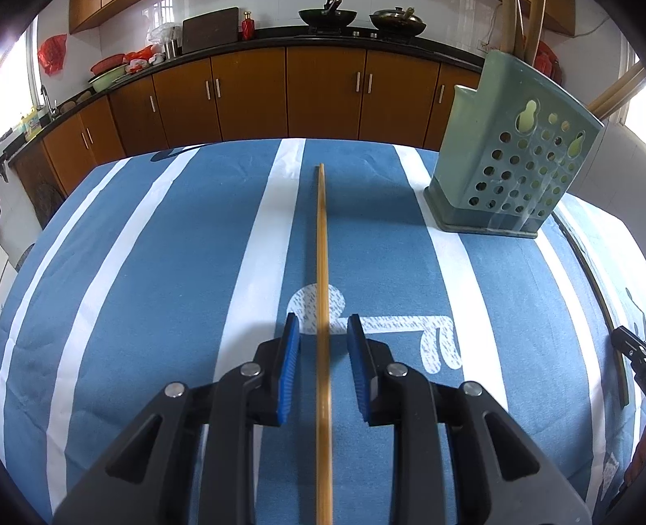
- camera-to-point (363, 321) distance: 13.1 centimetres
- depth of point (512, 256): 16.6 centimetres
- point (160, 134) distance from viewpoint: 110.4 centimetres
- point (336, 475) distance from viewpoint: 8.0 centimetres
- point (133, 364) depth from viewpoint: 10.3 centimetres
